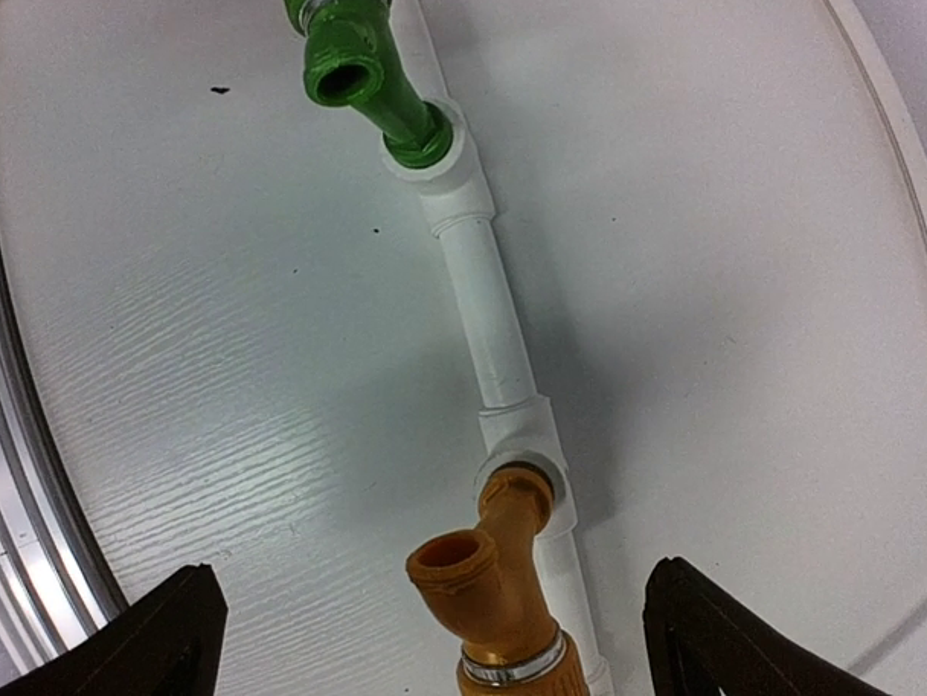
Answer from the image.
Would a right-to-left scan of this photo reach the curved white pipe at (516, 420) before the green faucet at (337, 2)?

Yes.

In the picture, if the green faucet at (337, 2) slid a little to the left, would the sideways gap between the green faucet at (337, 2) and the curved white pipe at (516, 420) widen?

Yes.

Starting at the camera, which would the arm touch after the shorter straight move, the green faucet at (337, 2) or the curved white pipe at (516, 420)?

The green faucet.

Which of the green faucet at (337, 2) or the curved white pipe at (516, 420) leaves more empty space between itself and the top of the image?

The curved white pipe.

